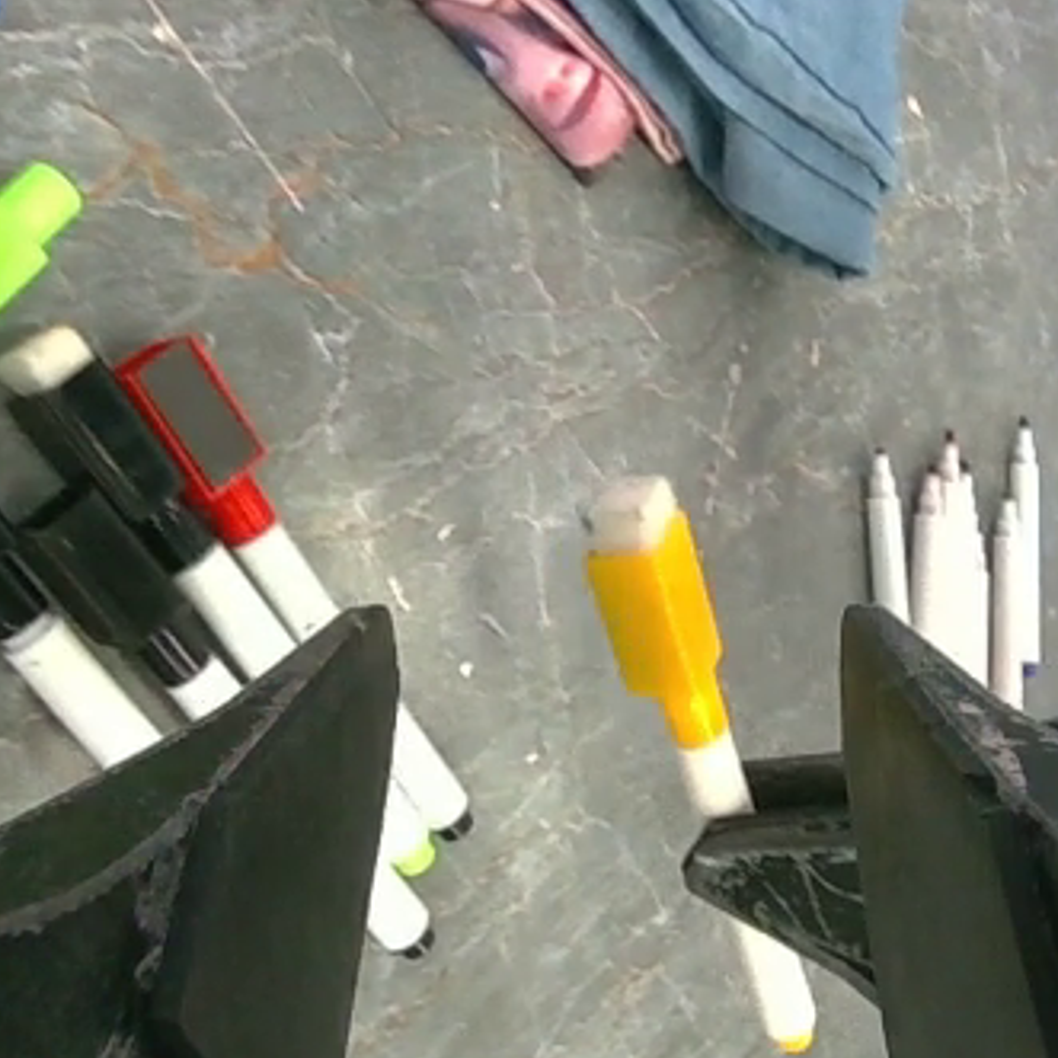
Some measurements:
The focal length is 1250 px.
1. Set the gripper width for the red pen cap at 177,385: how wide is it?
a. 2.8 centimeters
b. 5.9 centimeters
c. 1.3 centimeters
c
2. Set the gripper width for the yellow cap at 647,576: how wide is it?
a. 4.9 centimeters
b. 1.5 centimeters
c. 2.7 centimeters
b
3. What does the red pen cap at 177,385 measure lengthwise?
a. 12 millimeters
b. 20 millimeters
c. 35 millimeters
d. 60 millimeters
c
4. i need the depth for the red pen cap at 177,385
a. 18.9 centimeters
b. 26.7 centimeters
a
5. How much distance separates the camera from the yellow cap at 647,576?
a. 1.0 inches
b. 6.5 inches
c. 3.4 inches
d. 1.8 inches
b
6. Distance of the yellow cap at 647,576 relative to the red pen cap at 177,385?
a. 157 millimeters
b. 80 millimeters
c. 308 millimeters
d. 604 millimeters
b
